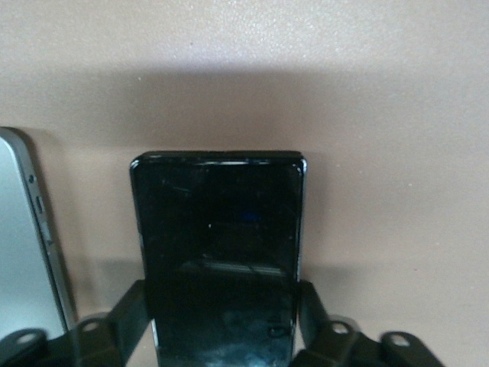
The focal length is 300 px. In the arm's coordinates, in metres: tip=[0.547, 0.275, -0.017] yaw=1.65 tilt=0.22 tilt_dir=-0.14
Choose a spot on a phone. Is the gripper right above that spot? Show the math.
Phone: at (219, 213)
Going straight down, the gripper lands at: (226, 292)
Gap right in the image ~ 0.002 m
Gap up in the image ~ 0.061 m
Image right, in the arm's axes = (cos(yaw), sin(yaw)) = (cos(1.65), sin(1.65)) = (-0.079, 0.997)
Image up, in the arm's axes = (-sin(yaw), cos(yaw)) = (-0.997, -0.079)
Move = gap right * image right + gap up * image up = 0.002 * (-0.079, 0.997) + 0.061 * (-0.997, -0.079) = (-0.061, -0.003) m
New position = tip + move = (0.547, 0.275) + (-0.061, -0.003) = (0.486, 0.272) m
Length of the move = sqrt((-0.061)**2 + (-0.003)**2) = 0.061 m
Lined up (within 0.02 m)? 0.061 >= 0.02, so no
